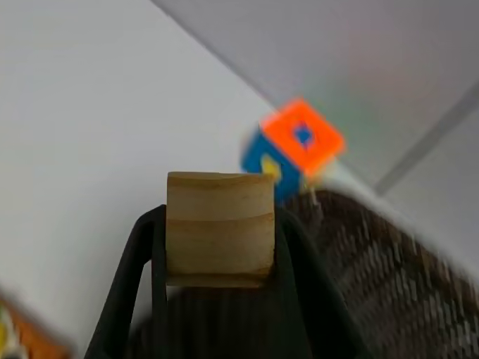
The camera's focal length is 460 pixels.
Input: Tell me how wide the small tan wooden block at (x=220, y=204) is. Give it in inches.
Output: 1.1 inches
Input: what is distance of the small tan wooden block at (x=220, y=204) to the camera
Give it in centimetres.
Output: 11.7 centimetres
